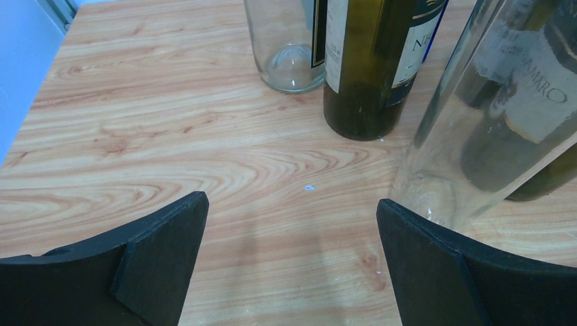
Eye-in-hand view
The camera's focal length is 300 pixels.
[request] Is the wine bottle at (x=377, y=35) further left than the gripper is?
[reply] Nope
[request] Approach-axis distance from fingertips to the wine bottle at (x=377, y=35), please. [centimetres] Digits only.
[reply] 9.6
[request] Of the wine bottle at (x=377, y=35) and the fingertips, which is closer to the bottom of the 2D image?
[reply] The fingertips
